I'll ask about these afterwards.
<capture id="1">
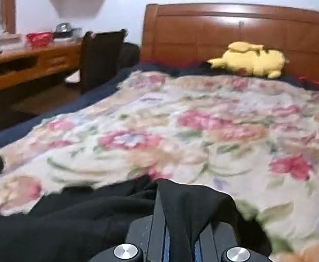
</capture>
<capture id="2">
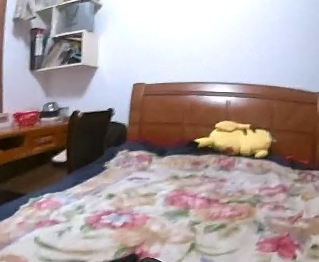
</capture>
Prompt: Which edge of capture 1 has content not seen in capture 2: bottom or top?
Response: bottom

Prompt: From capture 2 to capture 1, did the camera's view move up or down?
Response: down

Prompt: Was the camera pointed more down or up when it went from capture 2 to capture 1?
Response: down

